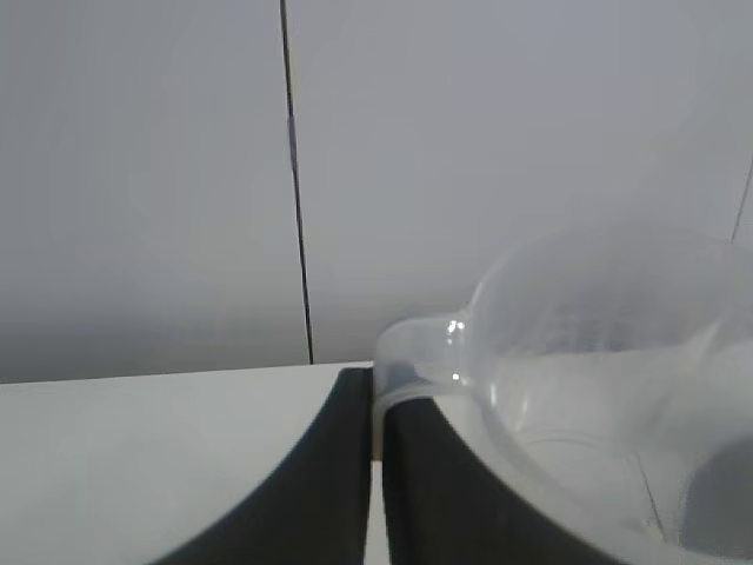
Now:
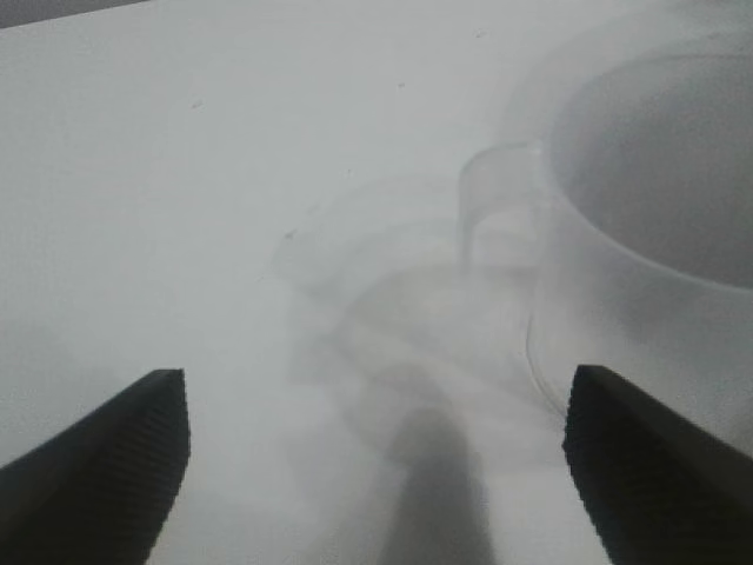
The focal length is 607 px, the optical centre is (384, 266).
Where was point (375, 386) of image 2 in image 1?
out of view
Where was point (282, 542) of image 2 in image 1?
out of view
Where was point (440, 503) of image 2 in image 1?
out of view
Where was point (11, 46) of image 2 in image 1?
[134, 400]
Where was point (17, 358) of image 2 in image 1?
out of view
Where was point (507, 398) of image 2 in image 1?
out of view
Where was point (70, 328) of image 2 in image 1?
out of view
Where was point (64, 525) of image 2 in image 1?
on the gripper
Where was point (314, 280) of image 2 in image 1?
out of view
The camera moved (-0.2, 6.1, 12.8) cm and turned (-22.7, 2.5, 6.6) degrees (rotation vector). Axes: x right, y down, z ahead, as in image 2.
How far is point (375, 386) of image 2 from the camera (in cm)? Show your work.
In image 1: out of view, so can't triangulate
Estimated depth ≈ 17.7 cm
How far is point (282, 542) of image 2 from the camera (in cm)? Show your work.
In image 1: out of view, so can't triangulate
Estimated depth ≈ 14.7 cm
